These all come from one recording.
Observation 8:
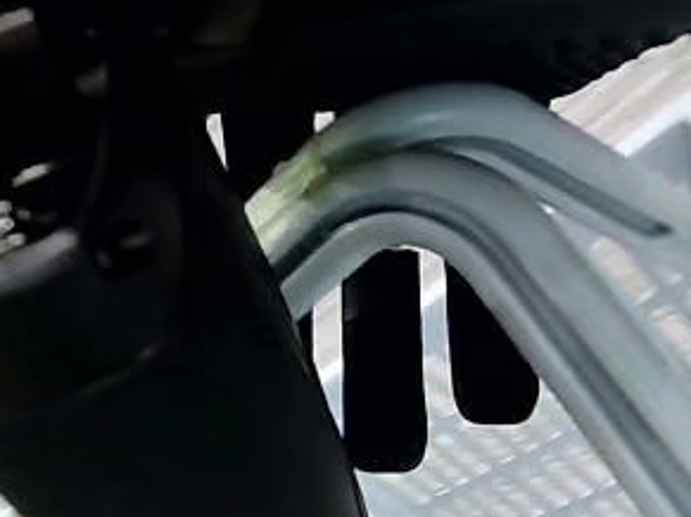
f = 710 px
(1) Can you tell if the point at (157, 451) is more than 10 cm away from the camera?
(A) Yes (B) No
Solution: (B)
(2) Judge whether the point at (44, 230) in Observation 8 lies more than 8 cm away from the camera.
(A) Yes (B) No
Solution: (B)
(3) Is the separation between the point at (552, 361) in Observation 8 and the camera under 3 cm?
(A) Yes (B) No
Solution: (B)
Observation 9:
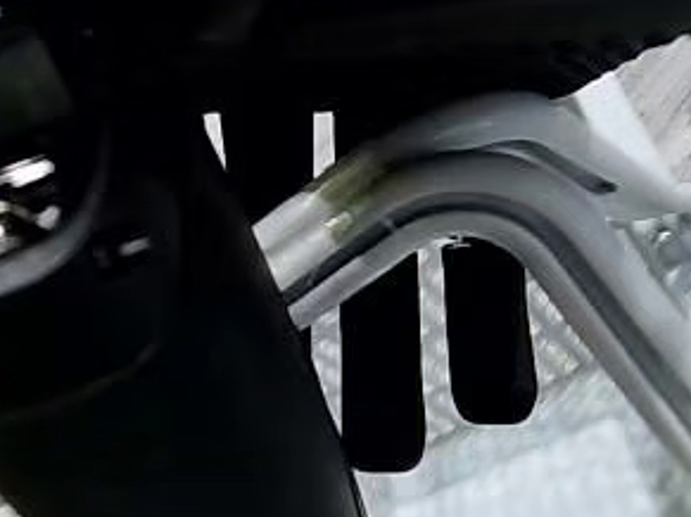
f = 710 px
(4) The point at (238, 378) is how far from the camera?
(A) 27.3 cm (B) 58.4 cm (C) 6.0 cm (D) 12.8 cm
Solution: (C)
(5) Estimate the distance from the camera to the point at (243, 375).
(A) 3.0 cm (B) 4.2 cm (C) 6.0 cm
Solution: (C)
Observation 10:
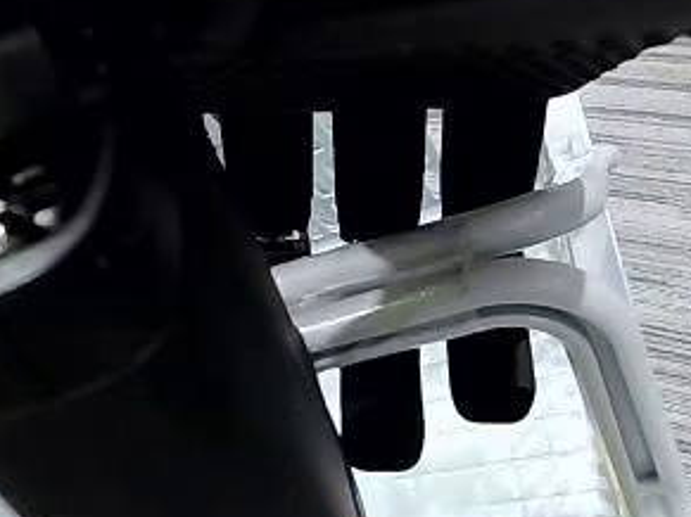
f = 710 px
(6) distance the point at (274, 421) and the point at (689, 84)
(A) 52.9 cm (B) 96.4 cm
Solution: (B)
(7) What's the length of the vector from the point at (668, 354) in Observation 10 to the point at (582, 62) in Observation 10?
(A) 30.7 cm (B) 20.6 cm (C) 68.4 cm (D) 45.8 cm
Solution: (C)
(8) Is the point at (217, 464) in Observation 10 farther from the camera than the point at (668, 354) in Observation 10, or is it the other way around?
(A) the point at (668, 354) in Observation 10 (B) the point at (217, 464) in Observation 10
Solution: (A)
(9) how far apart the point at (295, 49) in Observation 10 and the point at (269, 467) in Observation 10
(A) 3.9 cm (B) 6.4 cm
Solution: (A)
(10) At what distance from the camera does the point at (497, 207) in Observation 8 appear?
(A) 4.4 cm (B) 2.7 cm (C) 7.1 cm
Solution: (C)
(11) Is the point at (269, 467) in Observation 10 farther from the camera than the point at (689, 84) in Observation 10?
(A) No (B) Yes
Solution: (A)
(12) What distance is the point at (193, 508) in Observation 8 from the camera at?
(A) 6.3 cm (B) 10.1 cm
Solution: (A)
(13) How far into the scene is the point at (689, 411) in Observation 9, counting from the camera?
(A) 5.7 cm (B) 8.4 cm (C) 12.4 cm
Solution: (B)
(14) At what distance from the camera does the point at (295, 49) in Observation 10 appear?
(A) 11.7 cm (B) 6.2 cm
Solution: (B)
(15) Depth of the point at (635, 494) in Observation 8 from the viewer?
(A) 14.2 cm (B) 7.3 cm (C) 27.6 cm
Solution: (B)
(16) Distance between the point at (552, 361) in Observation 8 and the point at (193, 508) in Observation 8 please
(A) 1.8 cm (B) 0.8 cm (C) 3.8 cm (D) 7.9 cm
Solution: (C)
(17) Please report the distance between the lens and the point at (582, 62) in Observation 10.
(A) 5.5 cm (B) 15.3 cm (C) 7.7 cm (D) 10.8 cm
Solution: (C)
